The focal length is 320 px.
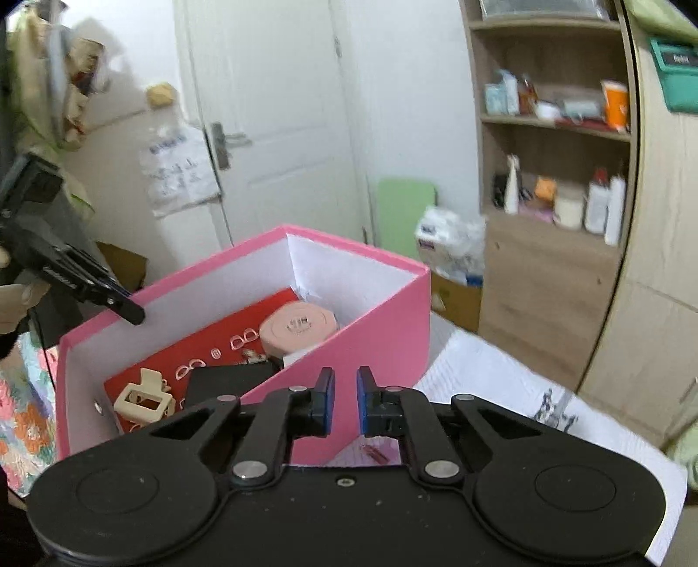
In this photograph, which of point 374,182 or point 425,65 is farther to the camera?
point 374,182

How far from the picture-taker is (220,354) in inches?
12.79

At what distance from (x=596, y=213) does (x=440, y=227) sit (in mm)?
635

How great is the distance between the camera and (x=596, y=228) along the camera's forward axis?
702mm

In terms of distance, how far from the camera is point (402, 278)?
0.268m

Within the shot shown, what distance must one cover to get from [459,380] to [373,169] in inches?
62.13

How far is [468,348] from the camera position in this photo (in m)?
0.317

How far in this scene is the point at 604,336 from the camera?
713 millimetres

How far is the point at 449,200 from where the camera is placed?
1.391m

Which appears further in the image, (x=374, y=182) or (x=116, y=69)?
(x=374, y=182)

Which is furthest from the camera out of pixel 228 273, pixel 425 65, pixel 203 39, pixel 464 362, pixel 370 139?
pixel 370 139

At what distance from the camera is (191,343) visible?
320 mm

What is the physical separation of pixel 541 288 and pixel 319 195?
1.106m

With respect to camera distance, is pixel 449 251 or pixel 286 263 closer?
pixel 286 263

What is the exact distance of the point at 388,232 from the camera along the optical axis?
5.658 feet

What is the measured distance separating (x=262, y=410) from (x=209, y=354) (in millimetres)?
270

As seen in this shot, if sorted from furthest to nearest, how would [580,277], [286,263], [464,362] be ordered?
[580,277] → [286,263] → [464,362]

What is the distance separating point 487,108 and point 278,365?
94.0cm

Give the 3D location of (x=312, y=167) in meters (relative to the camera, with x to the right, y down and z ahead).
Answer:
(-0.153, -0.647, 1.469)

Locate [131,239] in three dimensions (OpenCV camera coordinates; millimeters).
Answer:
(-838, -248, 1065)

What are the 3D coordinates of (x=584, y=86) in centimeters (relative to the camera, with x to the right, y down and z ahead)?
(75.5, -68.0, 63.4)

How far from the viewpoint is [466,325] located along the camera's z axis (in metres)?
1.330

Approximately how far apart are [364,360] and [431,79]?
1.395 m
